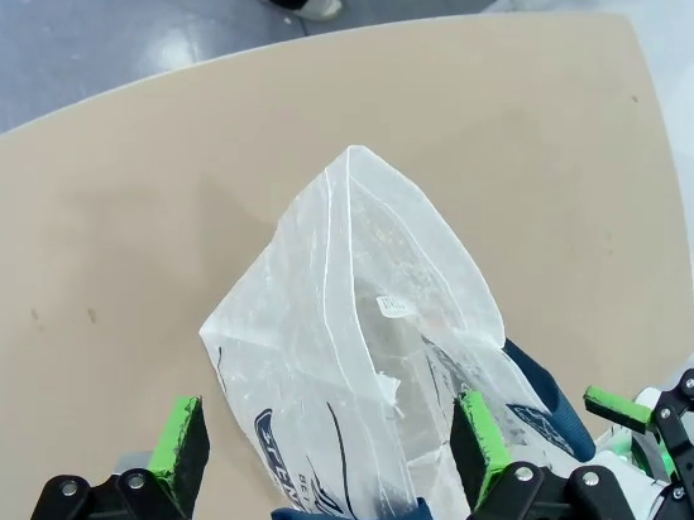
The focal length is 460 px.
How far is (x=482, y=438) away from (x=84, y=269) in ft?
1.189

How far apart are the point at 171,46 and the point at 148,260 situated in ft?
3.499

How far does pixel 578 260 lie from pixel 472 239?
17.5cm

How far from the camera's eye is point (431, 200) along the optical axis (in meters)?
0.466

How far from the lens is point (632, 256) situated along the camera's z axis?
1.917ft

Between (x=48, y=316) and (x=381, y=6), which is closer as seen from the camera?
(x=48, y=316)

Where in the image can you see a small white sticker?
(391, 306)

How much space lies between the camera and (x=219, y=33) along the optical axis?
1214mm

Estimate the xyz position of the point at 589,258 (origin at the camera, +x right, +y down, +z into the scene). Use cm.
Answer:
(32.2, -0.4, 55.1)

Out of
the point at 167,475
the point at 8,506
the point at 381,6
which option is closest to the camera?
the point at 167,475

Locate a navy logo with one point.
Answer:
[269, 442]

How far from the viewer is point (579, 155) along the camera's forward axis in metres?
0.543

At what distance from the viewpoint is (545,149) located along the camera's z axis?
522 mm

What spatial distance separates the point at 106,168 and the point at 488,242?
395 millimetres

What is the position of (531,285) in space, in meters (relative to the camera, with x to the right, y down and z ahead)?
(0.219, 0.030, 0.515)

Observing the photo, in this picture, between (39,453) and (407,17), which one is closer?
(39,453)

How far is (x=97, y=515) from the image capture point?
80 millimetres

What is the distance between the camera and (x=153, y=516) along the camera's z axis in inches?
3.14

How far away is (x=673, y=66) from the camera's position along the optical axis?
3.323 feet
